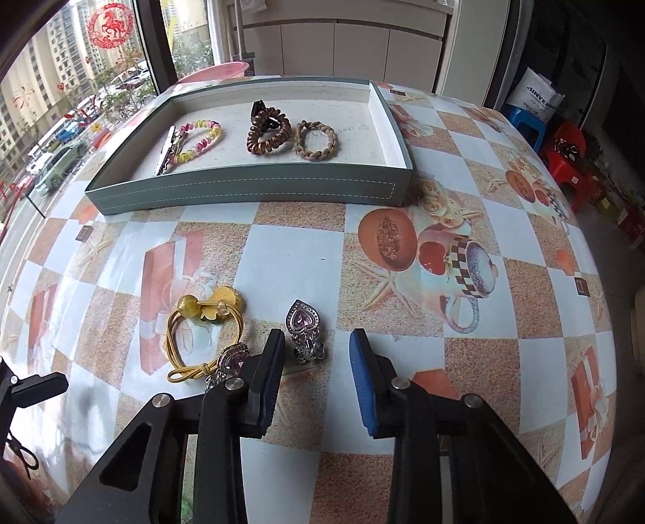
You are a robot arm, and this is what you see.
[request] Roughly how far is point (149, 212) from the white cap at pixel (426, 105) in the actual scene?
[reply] I can't answer that: there isn't a white cap in the photo.
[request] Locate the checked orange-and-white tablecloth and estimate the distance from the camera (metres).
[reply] (290, 250), 0.156 meters
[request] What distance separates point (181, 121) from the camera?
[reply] From where the picture was taken, point (181, 121) is about 0.262 meters away.
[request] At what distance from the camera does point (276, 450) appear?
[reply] The distance from the camera to point (276, 450) is 0.100 meters.
